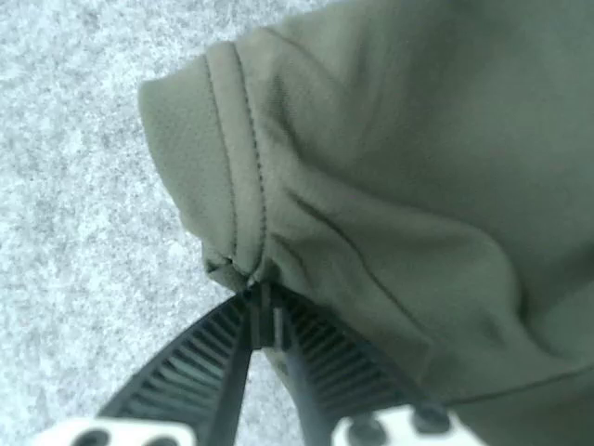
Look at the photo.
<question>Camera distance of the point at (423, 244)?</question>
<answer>11.9 centimetres</answer>
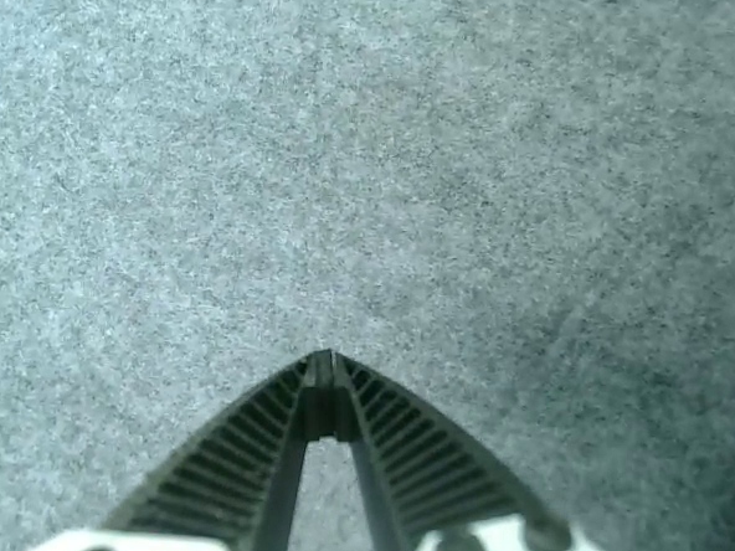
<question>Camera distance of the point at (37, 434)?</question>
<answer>23.7 centimetres</answer>
